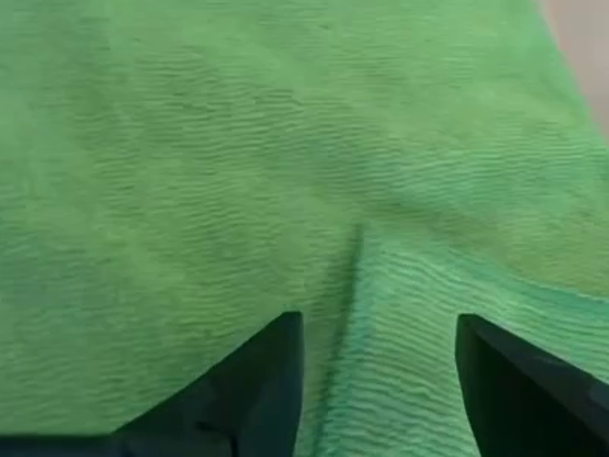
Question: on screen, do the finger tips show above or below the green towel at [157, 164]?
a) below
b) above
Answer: a) below

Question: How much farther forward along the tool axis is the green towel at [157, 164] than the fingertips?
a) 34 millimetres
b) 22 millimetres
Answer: b) 22 millimetres

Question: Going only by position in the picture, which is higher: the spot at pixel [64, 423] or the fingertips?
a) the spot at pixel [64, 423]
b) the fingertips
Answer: b) the fingertips

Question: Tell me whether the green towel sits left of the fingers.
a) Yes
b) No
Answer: a) Yes

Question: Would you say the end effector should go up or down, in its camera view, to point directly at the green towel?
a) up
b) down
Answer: a) up

